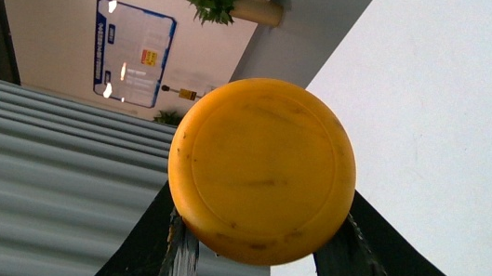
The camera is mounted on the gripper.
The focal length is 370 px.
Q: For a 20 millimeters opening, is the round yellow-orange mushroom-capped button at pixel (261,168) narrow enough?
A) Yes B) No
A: B
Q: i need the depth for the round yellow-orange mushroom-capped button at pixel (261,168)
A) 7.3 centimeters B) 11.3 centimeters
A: A
